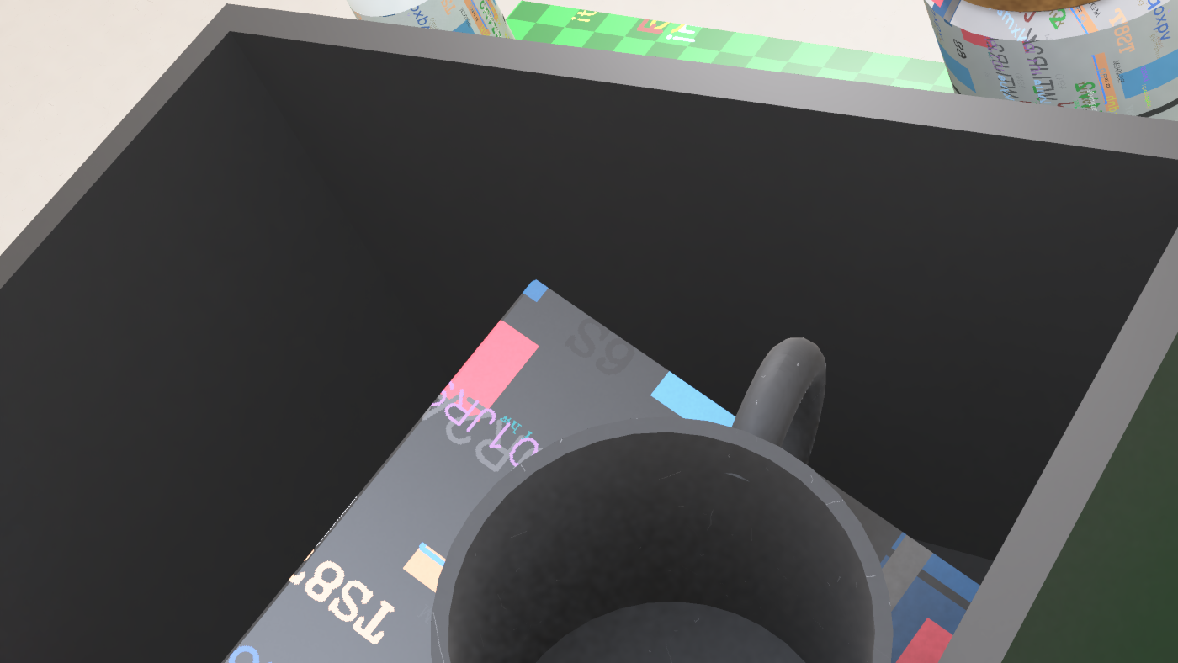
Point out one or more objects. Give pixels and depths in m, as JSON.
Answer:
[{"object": "mug", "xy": [671, 545], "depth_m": 0.414}]

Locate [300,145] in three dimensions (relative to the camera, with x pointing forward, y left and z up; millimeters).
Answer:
(601, 82, 53)

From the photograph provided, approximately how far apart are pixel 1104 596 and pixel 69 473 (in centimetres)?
29.3

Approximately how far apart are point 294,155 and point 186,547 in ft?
0.378

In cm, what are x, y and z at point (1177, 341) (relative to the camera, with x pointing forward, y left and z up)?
(38.0, -10.6, -0.2)

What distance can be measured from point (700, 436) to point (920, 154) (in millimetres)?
112

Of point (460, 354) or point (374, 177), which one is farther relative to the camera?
point (460, 354)

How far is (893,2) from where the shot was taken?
6.444 feet

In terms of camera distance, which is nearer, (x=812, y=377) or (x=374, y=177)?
(x=812, y=377)

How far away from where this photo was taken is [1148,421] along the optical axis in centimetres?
37.6

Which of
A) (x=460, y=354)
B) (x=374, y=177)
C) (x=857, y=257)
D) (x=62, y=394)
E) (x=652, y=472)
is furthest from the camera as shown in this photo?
(x=460, y=354)

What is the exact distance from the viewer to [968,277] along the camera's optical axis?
47.5 cm

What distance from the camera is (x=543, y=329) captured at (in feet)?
1.536

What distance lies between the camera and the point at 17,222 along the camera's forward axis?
226.7 centimetres

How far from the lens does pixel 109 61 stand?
2.426 meters

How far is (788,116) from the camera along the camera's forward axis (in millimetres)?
465

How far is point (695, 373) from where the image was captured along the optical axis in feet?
1.899

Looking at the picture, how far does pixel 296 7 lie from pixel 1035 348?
195.4 cm
